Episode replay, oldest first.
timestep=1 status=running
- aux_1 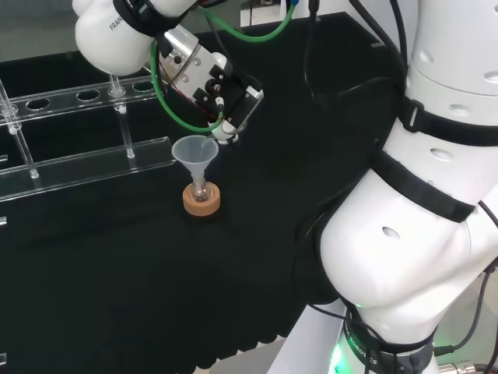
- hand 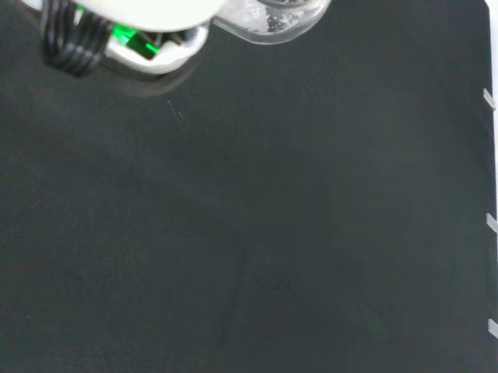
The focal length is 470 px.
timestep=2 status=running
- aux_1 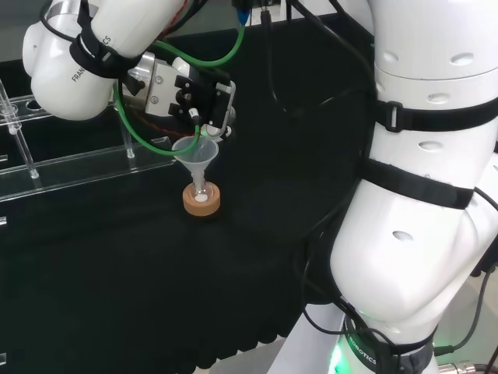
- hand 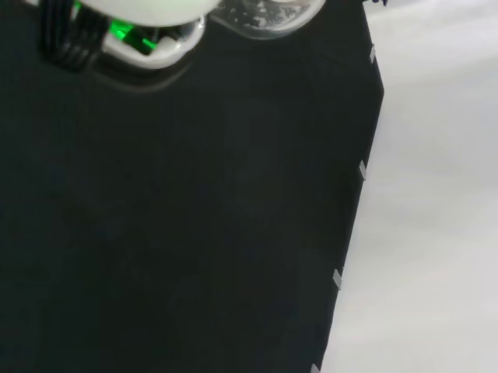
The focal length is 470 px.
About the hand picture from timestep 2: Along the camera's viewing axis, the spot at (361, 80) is 98.8 centimetres out.
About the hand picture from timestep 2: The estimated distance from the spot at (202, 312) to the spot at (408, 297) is 43.4 centimetres.
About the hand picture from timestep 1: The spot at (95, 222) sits 30.8 centimetres from the camera.
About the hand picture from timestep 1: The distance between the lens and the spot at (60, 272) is 28.6 centimetres.
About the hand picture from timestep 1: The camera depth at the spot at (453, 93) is 77.3 centimetres.
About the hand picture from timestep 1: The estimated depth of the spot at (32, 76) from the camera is 30.0 centimetres.
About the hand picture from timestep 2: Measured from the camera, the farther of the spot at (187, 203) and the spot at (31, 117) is the spot at (187, 203).
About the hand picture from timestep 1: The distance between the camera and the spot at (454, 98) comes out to 77.1 centimetres.
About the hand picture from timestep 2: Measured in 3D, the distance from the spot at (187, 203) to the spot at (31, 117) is 18.3 centimetres.
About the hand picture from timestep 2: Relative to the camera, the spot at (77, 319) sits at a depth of 35.8 centimetres.
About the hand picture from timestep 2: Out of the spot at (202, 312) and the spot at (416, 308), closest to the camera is the spot at (202, 312).
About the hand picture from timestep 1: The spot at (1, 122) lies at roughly 28.1 centimetres from the camera.
